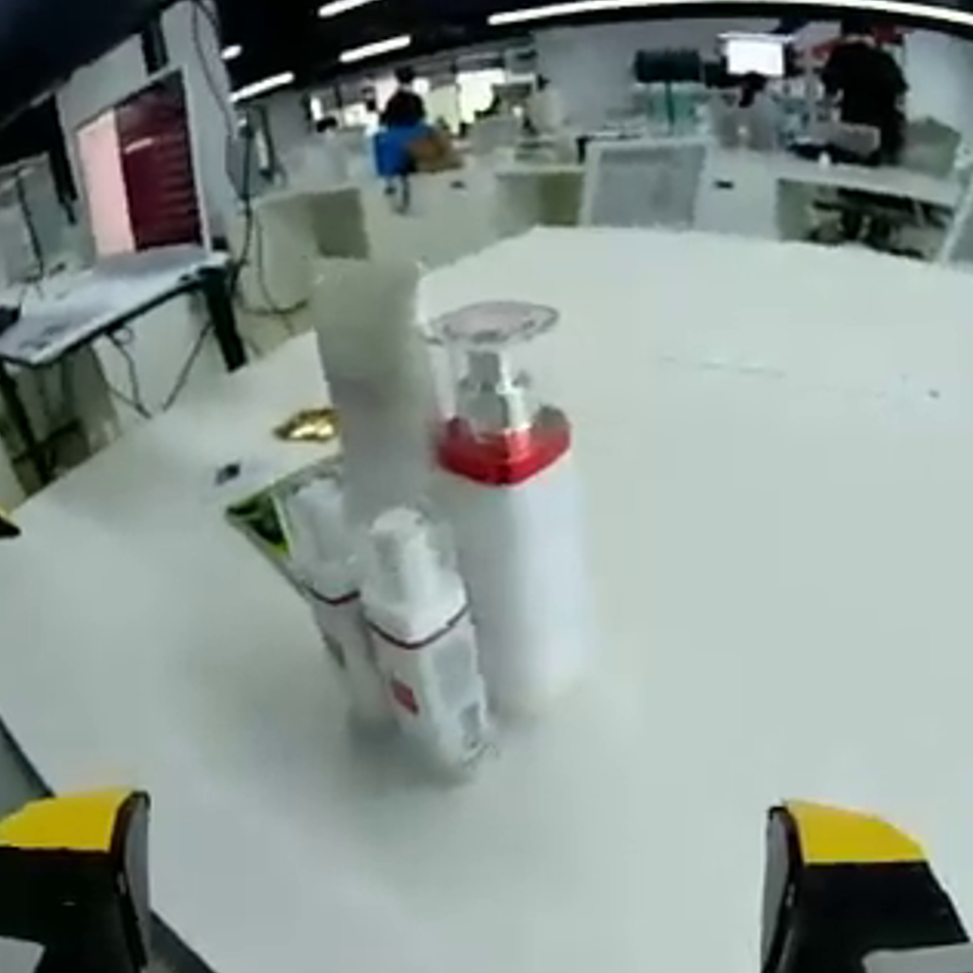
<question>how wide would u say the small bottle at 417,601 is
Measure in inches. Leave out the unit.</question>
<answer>1.3</answer>
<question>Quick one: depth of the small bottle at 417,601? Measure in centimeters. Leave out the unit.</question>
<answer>20.1</answer>
